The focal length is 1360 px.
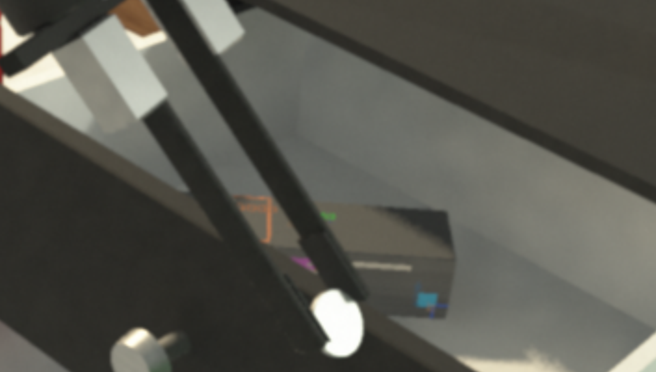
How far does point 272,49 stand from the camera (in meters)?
0.799

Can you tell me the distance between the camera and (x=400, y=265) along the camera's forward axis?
68.7 centimetres

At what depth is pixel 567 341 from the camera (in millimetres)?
702

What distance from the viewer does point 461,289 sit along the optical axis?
73.2 cm

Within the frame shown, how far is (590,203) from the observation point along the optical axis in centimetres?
72.0

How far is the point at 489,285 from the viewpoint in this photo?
2.419 ft

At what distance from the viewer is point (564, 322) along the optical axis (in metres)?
0.715

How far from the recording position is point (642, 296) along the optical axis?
71.7 cm

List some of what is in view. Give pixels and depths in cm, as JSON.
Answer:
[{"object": "coin", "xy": [339, 322], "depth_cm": 40.9}]
